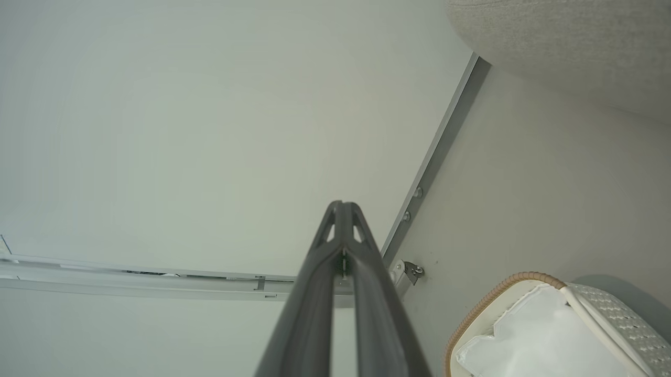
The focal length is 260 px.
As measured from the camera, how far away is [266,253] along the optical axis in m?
0.843

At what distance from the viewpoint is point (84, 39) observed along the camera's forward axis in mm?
465

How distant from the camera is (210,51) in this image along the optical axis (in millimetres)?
521

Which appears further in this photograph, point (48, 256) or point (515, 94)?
point (48, 256)

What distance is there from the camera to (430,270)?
0.756 metres

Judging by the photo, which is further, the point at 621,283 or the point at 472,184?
the point at 472,184

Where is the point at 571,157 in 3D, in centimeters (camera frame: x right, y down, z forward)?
(40.8, -5.2, 43.1)

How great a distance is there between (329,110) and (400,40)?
0.219m

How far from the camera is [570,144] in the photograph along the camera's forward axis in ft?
1.428

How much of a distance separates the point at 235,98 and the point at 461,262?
671mm

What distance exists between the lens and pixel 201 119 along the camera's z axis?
0.590 meters

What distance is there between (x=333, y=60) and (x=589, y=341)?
25.47 inches

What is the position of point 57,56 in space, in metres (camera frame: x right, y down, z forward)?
(-0.541, -0.257, 0.469)

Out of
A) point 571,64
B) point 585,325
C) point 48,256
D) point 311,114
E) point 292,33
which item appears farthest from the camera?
point 48,256

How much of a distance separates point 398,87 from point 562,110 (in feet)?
1.061

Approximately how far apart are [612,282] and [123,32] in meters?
0.926

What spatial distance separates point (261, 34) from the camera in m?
0.525

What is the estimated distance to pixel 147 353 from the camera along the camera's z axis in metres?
0.587

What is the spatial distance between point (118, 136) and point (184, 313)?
0.481m

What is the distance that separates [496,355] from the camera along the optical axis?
42.5cm

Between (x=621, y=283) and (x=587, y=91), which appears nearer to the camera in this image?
(x=587, y=91)

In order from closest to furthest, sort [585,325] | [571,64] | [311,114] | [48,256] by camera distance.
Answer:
[571,64] → [585,325] → [311,114] → [48,256]

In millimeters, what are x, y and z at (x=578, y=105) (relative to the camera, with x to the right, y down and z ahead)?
(421, -142, 428)
